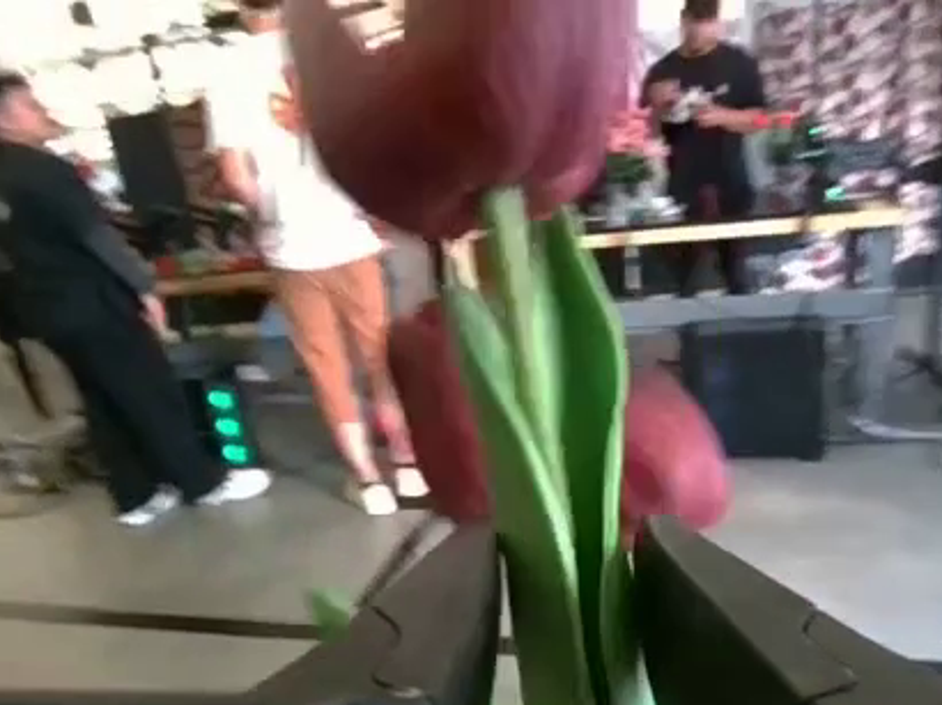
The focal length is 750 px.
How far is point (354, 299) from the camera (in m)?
2.366
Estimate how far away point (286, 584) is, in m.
2.212
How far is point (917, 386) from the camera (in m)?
2.959
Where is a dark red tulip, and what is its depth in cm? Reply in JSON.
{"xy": [462, 113], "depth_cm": 8.3}
